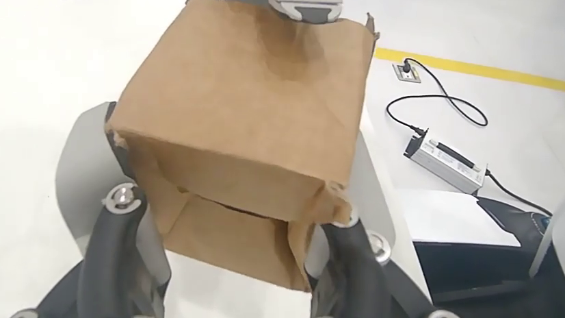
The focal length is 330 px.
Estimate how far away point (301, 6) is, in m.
0.106
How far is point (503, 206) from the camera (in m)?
0.733
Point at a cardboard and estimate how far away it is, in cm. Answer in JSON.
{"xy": [237, 122], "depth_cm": 10.2}
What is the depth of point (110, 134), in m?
0.098
